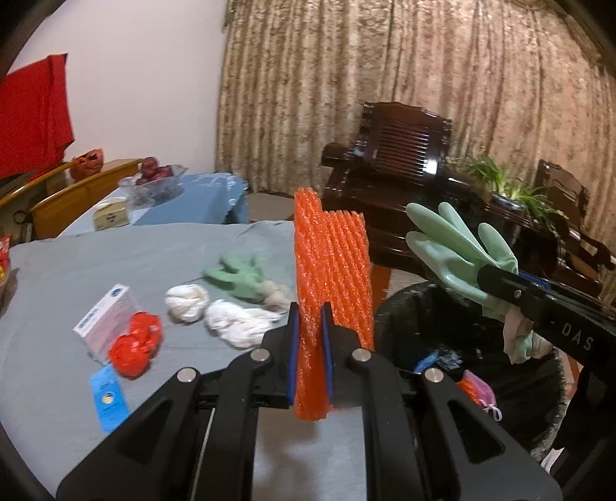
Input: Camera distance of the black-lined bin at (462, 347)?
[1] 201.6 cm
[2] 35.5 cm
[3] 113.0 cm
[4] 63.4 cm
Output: [2]
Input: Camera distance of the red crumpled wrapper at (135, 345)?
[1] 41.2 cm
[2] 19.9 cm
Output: [2]
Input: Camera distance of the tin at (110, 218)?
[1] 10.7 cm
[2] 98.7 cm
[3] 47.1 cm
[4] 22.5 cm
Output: [3]
